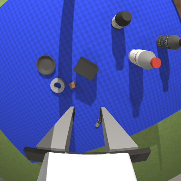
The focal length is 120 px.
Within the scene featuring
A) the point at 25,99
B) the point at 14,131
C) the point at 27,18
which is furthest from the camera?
the point at 14,131

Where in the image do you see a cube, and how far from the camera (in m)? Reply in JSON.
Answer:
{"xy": [72, 85], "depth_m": 0.486}

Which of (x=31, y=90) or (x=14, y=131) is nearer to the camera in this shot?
(x=31, y=90)

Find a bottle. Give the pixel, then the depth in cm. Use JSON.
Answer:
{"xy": [144, 59], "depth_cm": 33.3}

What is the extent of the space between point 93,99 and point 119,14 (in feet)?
1.180

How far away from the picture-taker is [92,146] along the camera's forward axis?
2.118ft

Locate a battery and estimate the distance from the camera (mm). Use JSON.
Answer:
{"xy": [98, 122], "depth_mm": 559}

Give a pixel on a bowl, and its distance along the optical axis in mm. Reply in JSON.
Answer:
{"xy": [45, 65], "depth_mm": 472}

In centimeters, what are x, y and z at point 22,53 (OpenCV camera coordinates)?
(-29.8, -15.8, 45.5)

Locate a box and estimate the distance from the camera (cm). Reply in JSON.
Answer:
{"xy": [86, 68], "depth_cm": 38.5}

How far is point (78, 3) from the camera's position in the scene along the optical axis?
1.264 feet

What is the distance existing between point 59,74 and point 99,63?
0.173 meters

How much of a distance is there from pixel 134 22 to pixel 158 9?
143 mm

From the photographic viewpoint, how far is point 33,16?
1.306 feet

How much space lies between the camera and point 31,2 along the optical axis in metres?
0.373

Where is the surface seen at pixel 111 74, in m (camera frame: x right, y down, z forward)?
(0.087, -0.065, 0.494)

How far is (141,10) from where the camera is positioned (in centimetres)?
39.2

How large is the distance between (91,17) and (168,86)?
1.555 ft

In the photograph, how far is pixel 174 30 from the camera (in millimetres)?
415

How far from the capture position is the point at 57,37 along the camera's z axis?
436 mm

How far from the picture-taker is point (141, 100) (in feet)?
1.769

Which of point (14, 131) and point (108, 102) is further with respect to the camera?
point (14, 131)
